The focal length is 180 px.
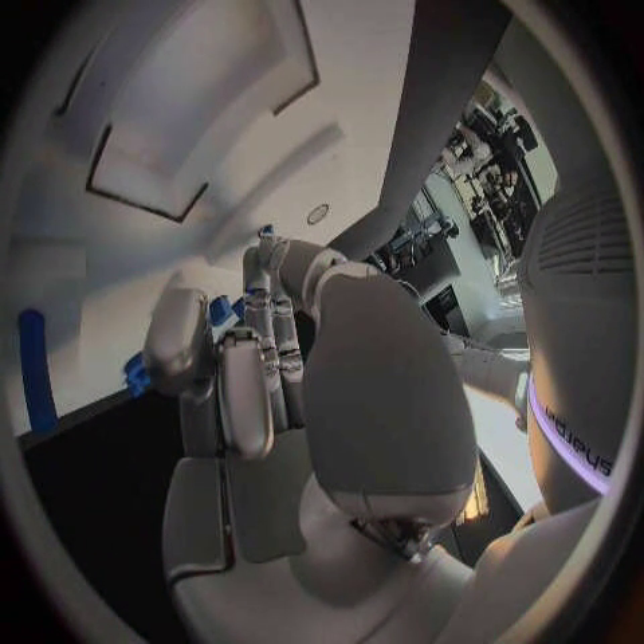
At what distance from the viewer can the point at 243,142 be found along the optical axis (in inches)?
2.32

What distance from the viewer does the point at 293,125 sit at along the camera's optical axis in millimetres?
67

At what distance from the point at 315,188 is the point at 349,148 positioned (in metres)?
0.034

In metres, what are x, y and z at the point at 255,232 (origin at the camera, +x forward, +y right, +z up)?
(0.121, -0.046, 0.051)

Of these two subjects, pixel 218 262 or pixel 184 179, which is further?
pixel 218 262

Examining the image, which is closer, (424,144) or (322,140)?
(322,140)

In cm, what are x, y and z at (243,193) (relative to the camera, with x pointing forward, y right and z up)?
(8.5, -4.1, 5.6)

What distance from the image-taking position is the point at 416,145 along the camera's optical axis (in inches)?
5.55

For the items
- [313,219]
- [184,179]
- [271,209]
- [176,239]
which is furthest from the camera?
[313,219]

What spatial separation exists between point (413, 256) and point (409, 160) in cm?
137.3

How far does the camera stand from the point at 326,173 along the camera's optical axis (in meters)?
0.112

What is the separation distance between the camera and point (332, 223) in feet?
0.629

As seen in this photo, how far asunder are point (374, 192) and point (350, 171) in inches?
3.10

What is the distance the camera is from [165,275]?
9.3cm

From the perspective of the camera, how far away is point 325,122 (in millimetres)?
75

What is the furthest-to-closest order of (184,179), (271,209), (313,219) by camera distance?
(313,219) > (271,209) > (184,179)

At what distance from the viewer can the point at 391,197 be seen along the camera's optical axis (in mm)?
242

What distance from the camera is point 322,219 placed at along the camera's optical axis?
168 mm

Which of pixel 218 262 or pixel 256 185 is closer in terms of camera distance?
pixel 256 185

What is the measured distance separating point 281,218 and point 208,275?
6.9cm

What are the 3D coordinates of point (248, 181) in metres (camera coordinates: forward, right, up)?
(0.081, -0.037, 0.059)

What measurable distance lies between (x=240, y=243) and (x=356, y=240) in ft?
0.865

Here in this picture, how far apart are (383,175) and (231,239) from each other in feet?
0.529
